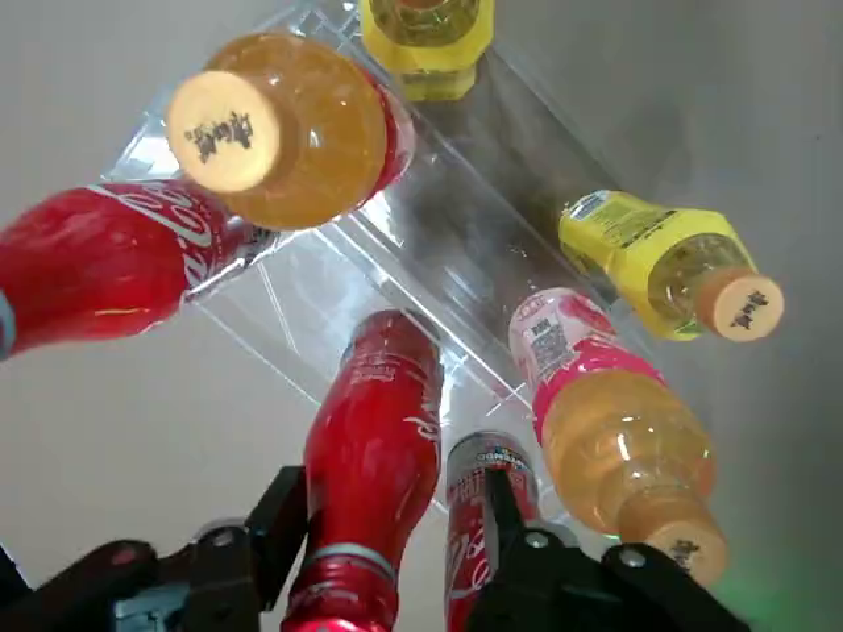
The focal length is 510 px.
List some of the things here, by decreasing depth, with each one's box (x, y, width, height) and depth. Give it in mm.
1. yellow label bottle: [560, 191, 224, 150], 235 mm
2. red Coca-Cola can: [445, 431, 94, 201], 219 mm
3. yellow label bottle: [360, 0, 134, 101], 218 mm
4. pink label juice bottle: [510, 288, 217, 297], 192 mm

